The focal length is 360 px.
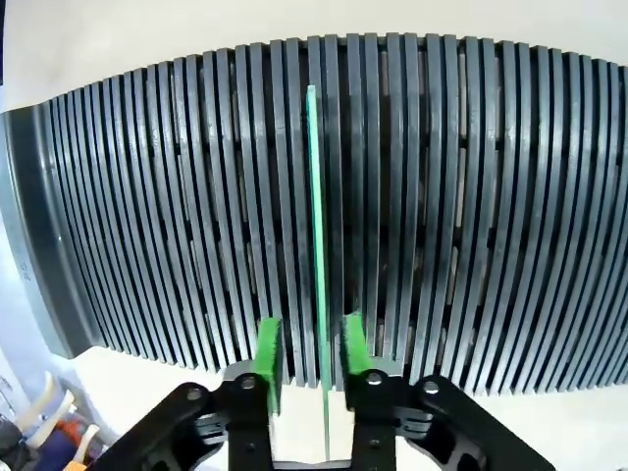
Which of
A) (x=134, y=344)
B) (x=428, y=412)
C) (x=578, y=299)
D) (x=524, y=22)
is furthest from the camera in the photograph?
(x=134, y=344)

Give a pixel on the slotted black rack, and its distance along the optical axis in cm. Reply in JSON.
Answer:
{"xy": [471, 216], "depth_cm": 13.7}

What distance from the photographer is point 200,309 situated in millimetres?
183

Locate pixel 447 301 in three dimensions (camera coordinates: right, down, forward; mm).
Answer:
(63, 29, 158)

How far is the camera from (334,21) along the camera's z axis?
5.31 inches

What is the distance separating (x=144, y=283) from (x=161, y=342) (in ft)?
0.15

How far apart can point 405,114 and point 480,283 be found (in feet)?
0.26

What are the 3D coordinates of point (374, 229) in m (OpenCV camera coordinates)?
(0.026, -0.005, 0.148)

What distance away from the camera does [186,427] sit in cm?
8.5

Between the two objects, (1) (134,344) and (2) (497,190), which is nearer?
(2) (497,190)

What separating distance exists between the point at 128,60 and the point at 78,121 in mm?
43

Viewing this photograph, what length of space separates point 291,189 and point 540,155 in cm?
10.7

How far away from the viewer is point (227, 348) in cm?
18.9

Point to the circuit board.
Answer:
[316,216]

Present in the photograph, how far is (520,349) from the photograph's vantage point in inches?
6.08

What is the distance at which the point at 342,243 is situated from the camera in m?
0.15

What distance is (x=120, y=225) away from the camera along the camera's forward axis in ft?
0.58

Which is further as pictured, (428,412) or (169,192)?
(169,192)

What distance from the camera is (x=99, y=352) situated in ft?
0.82
